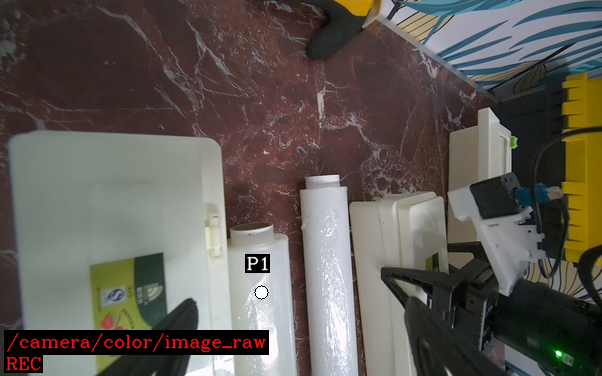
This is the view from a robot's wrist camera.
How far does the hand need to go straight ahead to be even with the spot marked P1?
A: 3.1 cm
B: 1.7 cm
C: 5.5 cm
C

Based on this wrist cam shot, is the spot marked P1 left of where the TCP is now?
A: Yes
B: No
A

